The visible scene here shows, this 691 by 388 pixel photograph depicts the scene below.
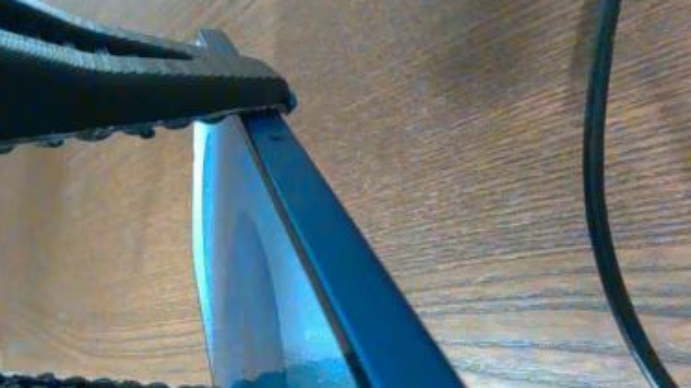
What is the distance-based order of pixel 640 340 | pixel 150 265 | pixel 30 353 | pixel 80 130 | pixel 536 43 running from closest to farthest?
1. pixel 80 130
2. pixel 640 340
3. pixel 536 43
4. pixel 150 265
5. pixel 30 353

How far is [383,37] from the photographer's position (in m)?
0.222

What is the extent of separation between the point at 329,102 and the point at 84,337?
1.181 feet

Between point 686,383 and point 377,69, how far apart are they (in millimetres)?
137

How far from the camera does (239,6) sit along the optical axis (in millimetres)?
297

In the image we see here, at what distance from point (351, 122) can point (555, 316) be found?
0.104 meters

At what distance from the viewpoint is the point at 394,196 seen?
0.720ft

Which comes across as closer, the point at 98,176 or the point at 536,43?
the point at 536,43

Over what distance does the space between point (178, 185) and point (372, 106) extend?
0.548 feet

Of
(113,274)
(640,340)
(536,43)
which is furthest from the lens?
(113,274)

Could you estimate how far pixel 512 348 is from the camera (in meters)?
0.183

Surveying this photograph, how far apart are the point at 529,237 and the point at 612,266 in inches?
1.41

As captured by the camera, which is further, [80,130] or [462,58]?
[462,58]

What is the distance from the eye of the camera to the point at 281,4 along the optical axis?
0.884ft

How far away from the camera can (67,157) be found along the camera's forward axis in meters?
0.518

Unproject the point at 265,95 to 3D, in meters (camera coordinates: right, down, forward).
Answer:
(-0.013, -0.016, 0.099)

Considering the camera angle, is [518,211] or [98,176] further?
[98,176]

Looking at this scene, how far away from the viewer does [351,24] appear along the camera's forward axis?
0.234m

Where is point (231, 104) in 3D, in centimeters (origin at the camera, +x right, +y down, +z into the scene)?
(-1.8, -1.4, 9.4)

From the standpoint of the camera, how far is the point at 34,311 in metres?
0.614

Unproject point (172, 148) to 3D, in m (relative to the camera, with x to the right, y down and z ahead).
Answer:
(-0.105, -0.027, 0.356)

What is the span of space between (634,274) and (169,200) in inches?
10.71

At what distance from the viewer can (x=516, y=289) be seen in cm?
18.2
